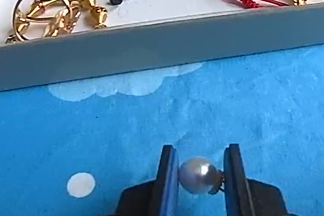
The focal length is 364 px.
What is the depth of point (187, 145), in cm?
16.1
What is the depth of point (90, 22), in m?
0.216
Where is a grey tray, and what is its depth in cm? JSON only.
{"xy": [180, 46], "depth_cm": 18.4}
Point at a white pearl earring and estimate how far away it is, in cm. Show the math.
Position in the image: (194, 175)
Edges: (201, 157), (201, 195)
Size in pixels = 195 - 157 = 38 px
True size ~ 1.3 cm
Depth = focal length * true size / size in pixels = 364 * 1.3 / 38 = 12.5 cm
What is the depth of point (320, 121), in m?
0.171
